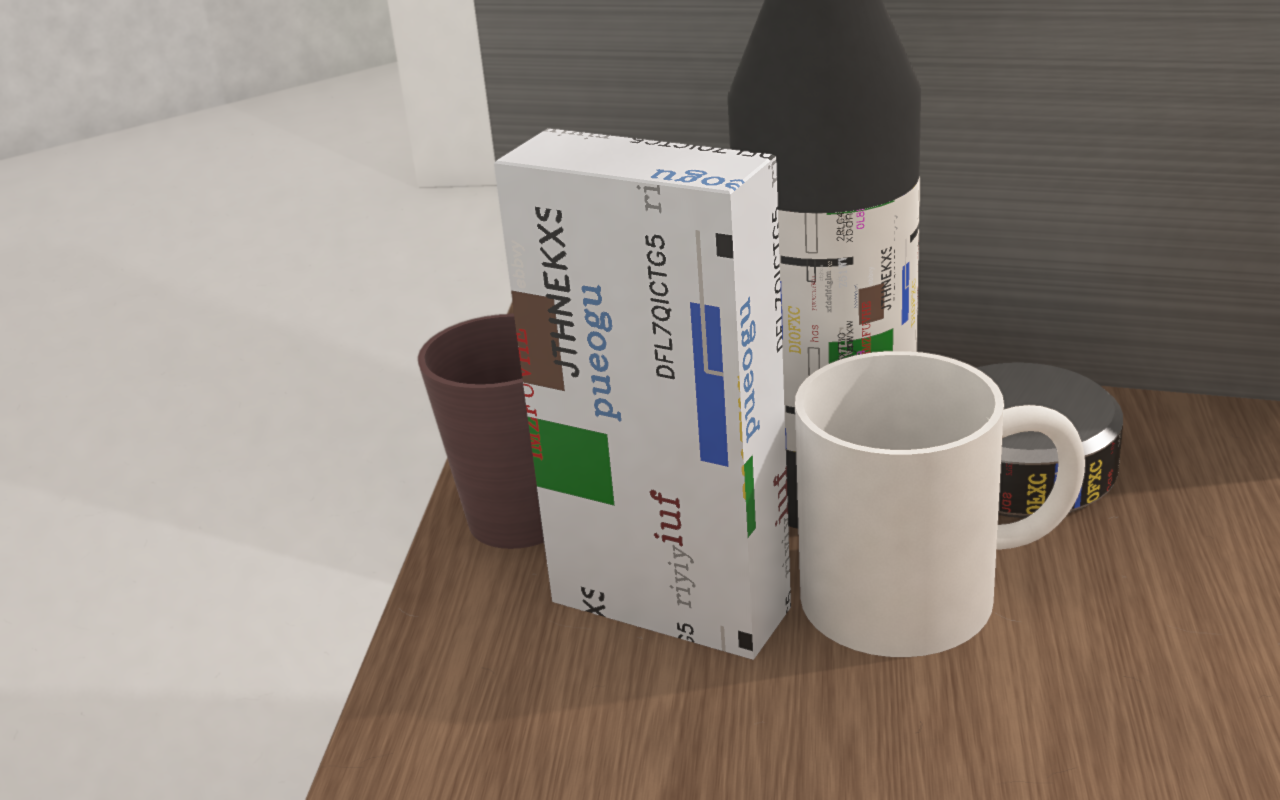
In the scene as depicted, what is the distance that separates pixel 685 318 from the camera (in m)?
0.508

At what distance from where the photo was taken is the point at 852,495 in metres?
0.538

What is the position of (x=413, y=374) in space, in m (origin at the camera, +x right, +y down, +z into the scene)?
(-0.366, -0.041, 2.376)

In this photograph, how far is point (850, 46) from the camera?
1.795 ft

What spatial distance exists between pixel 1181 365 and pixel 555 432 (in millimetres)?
332

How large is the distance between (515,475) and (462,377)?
0.190ft

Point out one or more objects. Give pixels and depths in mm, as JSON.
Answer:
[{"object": "mug", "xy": [911, 509], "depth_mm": 533}, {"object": "cup", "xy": [485, 427], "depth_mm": 610}]

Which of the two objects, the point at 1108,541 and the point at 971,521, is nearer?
the point at 971,521

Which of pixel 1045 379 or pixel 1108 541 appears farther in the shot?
pixel 1045 379

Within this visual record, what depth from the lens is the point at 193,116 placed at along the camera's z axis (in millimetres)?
3642

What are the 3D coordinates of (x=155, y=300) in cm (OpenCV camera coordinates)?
(-89.0, -18.3, 270.4)

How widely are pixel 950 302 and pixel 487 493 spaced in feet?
0.850

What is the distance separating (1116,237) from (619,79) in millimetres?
252

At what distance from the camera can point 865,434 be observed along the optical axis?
1.978 ft

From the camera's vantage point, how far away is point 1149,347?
71.4 cm

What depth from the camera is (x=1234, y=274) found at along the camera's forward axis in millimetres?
684

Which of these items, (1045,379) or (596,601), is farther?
(1045,379)

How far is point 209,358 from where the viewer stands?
2482 millimetres
